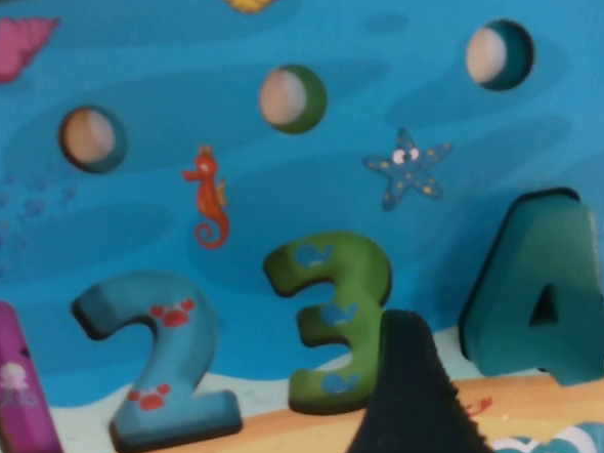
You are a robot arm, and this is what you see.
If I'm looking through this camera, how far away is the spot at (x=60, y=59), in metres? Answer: 0.118 m
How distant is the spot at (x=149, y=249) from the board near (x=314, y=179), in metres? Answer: 0.036 m
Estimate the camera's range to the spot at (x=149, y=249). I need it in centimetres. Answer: 12.7 cm
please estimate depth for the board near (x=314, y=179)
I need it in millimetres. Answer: 124 mm
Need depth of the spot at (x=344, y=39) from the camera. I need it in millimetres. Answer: 118 mm
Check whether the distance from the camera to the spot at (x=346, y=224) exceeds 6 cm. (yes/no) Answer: yes
